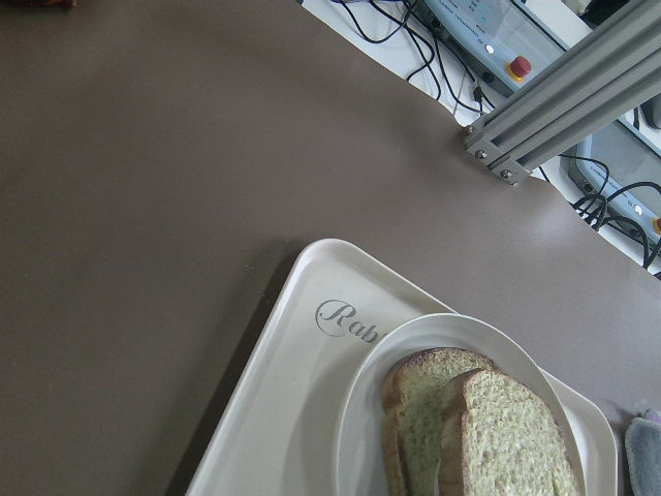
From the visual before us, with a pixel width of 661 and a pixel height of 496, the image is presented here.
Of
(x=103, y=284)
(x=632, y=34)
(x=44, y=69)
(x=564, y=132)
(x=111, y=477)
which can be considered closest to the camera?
(x=111, y=477)

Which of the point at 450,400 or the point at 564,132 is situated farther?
the point at 564,132

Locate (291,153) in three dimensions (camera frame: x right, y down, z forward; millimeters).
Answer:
(-28, -70, 346)

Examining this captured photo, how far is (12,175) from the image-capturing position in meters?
0.250

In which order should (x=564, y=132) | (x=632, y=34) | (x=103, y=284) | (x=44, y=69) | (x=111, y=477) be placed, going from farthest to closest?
(x=564, y=132) → (x=632, y=34) → (x=44, y=69) → (x=103, y=284) → (x=111, y=477)

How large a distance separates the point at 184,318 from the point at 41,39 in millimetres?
188

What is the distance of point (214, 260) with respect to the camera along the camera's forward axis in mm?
287

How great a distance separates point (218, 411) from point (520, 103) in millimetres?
338

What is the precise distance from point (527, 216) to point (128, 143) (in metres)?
0.353

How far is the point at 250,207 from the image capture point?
1.027 feet

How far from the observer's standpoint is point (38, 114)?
26.8cm

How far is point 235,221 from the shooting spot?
0.996 feet

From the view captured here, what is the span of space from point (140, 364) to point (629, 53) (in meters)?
0.383

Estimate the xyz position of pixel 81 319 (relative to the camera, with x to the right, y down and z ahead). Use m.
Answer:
(-0.125, 0.035, 0.241)

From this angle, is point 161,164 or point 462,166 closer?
point 161,164

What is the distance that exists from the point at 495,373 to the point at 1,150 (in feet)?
1.044

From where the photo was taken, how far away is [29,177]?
0.832 ft

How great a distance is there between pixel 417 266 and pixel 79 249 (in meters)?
0.229

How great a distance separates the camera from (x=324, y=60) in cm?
39.9

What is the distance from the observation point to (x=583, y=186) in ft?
2.201

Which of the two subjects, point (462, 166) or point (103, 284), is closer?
point (103, 284)

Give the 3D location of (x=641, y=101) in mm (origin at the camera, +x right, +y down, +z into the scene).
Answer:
(239, -115, 367)

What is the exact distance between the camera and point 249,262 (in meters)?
0.298
